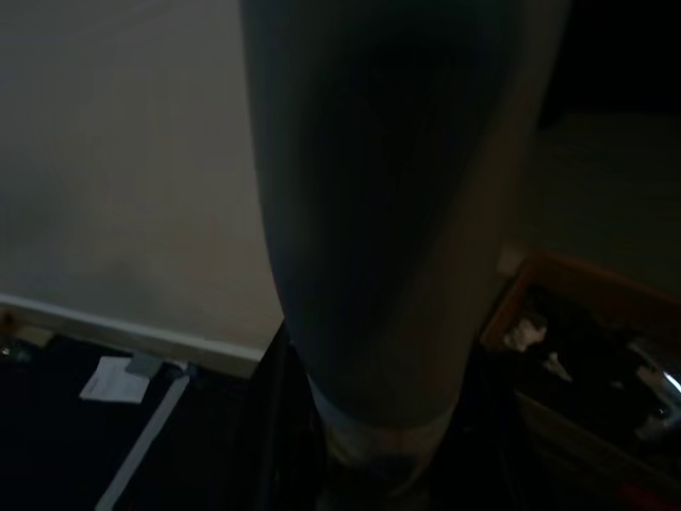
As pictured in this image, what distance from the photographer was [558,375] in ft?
2.231

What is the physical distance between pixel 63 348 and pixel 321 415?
1.094 m

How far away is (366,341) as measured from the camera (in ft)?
0.214

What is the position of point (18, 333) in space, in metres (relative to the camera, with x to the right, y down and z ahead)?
(-0.748, 0.192, 0.999)

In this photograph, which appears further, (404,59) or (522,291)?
(522,291)

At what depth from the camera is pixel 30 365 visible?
3.065 ft

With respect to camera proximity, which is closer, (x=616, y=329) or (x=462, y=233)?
(x=462, y=233)

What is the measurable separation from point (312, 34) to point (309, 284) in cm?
3.4

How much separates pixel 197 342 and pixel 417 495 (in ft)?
2.680

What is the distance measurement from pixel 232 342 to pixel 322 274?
0.766 metres

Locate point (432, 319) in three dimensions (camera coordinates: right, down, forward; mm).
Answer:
(14, 10, 63)

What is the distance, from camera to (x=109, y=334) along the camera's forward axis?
0.910 m

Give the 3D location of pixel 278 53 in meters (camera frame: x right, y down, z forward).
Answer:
(-0.007, -0.022, 0.048)

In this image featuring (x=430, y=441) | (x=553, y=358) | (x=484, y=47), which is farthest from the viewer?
(x=553, y=358)

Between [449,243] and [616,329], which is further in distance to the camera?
[616,329]

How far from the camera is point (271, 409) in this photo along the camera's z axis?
0.065m

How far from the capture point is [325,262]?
0.062 metres

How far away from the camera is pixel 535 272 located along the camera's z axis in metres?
0.799

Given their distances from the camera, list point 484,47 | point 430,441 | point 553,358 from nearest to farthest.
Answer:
point 484,47, point 430,441, point 553,358

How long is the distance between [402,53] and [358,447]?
0.056 m

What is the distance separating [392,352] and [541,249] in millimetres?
805

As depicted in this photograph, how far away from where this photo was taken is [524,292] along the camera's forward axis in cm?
80.4

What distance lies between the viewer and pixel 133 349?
3.010ft
